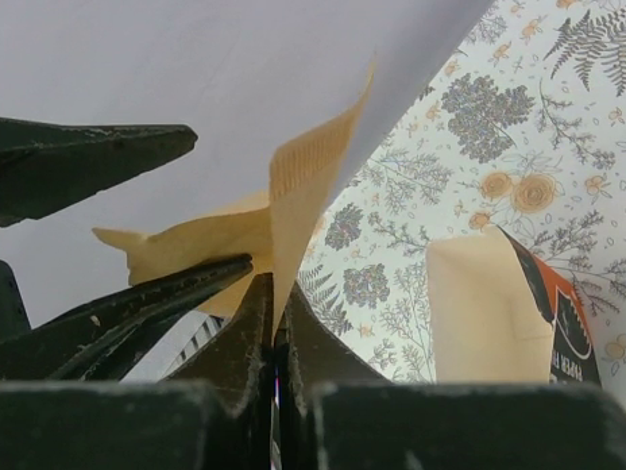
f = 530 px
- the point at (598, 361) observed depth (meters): 0.410
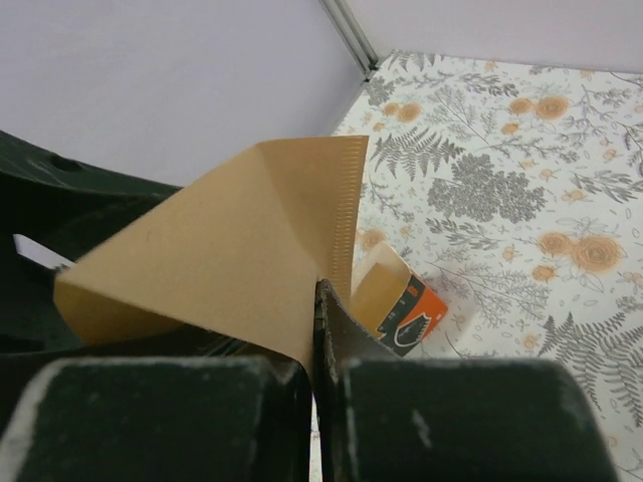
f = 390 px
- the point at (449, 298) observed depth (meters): 0.497
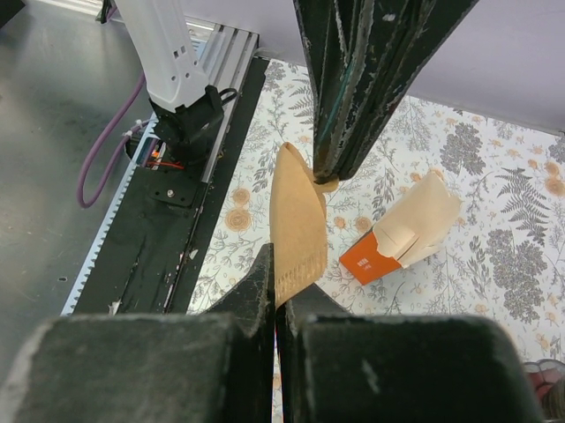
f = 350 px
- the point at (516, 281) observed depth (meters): 0.552
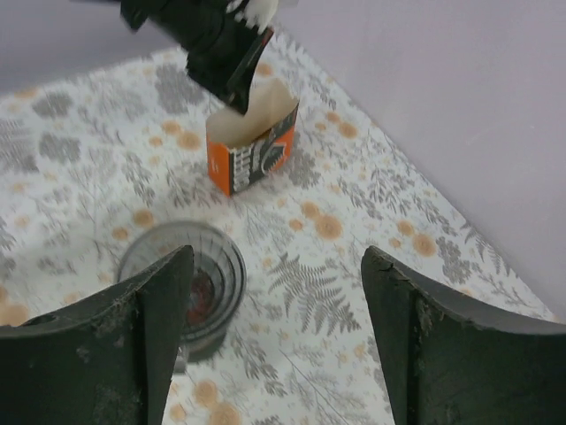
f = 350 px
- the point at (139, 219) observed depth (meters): 0.517
